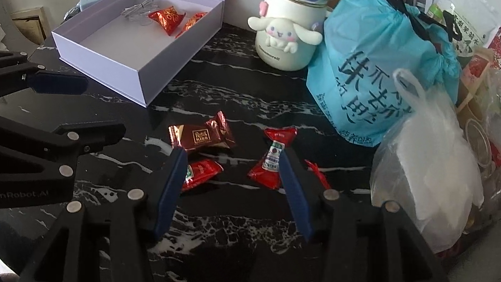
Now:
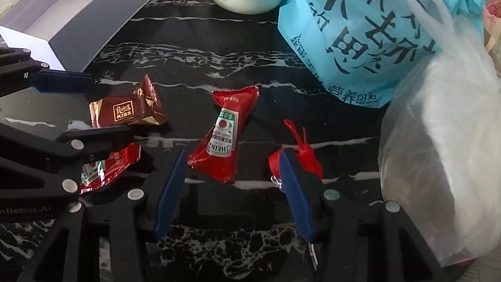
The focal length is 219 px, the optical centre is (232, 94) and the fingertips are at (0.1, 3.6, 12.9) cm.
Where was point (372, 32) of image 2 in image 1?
[372, 100]
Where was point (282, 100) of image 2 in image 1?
[307, 138]
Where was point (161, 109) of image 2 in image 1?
[231, 137]
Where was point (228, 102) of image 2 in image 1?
[277, 137]
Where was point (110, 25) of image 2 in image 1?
[178, 64]
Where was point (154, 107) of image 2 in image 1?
[226, 135]
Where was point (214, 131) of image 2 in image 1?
[268, 155]
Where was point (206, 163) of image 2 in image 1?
[262, 175]
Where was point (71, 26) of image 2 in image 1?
[155, 63]
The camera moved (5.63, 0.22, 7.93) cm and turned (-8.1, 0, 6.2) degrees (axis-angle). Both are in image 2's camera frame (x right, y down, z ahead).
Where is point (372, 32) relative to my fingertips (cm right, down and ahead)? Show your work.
In image 1: (372, 100)
Lens distortion: too large to triangulate
Depth ~ 11.1 cm
Right of the camera ~ 8.7 cm
Down from the camera ~ -3.8 cm
From the fingertips = (right, down, depth) - fingertips = (8.7, -3.8, 11.1) - (0.1, 3.6, 12.9) = (8.6, -7.4, -1.8) cm
Between the fingers? no
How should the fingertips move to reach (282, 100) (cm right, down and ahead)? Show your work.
In image 1: (307, 138)
Lens distortion: too large to triangulate
Depth ~ 18.5 cm
Right of the camera = (x - centre x) * depth / focal length = (282 - 232) * 18.5 / 219 = 4.2 cm
Down from the camera = (y - centre y) * depth / focal length = (100 - 94) * 18.5 / 219 = 0.5 cm
From the fingertips = (right, down, depth) - fingertips = (4.2, 0.5, 18.5) - (0.1, 3.6, 12.9) = (4.1, -3.1, 5.6) cm
Between the fingers? no
